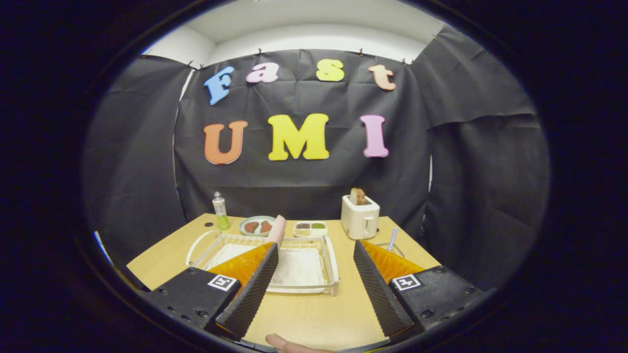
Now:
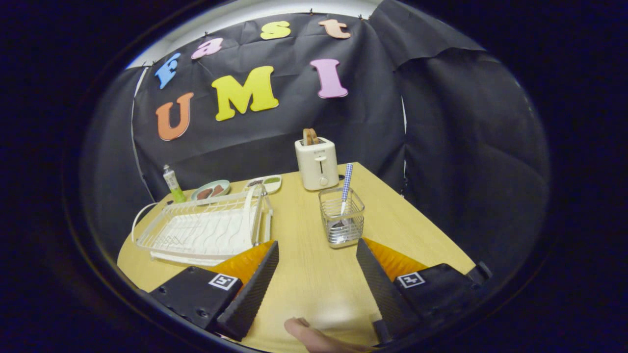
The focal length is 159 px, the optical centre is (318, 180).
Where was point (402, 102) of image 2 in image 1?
[430, 161]
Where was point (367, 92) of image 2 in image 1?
[403, 151]
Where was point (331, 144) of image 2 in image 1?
[377, 206]
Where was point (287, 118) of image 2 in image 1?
[335, 172]
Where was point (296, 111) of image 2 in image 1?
[343, 165]
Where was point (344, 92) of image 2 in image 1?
[385, 152]
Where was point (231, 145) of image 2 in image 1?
[280, 186]
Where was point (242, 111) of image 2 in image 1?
[295, 156]
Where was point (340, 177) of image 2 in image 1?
[377, 231]
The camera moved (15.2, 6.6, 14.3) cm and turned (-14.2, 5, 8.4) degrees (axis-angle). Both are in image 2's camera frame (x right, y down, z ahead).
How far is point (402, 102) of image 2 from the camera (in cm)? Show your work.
Same point in image 1: (430, 161)
Lens distortion: too large to triangulate
Depth ≈ 75.4 cm
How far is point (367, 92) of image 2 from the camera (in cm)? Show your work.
Same point in image 1: (403, 151)
Lens distortion: too large to triangulate
Depth ≈ 72.4 cm
